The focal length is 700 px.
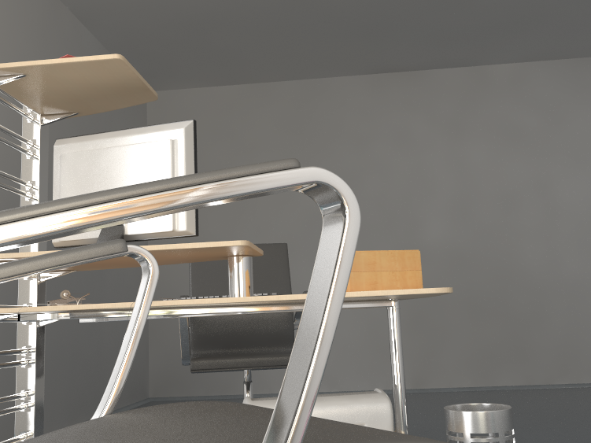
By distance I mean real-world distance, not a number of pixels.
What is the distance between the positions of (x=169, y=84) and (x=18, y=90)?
4.54m

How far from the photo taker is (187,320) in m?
2.90

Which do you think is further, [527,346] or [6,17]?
[527,346]

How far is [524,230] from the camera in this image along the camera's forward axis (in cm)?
639

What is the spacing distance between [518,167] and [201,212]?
9.85 feet

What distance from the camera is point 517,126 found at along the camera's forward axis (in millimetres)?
6524

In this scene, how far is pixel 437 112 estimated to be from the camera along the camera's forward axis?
6613 millimetres

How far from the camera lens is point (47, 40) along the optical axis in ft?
15.3

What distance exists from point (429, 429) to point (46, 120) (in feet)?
9.37

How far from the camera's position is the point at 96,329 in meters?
5.29

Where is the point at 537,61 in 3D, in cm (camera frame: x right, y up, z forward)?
(229, 151, 659)

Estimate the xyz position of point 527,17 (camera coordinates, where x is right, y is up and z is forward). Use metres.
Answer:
(1.87, 1.64, 5.59)

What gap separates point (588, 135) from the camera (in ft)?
21.2

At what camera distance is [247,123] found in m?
6.78

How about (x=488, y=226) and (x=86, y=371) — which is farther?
(x=488, y=226)

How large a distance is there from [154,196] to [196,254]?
1655mm

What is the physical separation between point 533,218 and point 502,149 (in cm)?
69

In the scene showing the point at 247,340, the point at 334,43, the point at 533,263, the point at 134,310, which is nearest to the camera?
the point at 134,310

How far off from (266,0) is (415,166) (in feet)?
7.52

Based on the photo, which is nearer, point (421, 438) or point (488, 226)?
point (421, 438)

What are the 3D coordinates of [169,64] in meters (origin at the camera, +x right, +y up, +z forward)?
(-1.13, 1.42, 6.21)

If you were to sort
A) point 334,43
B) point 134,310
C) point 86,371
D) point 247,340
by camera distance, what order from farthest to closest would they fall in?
1. point 334,43
2. point 86,371
3. point 247,340
4. point 134,310

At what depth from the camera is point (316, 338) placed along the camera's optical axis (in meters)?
0.56
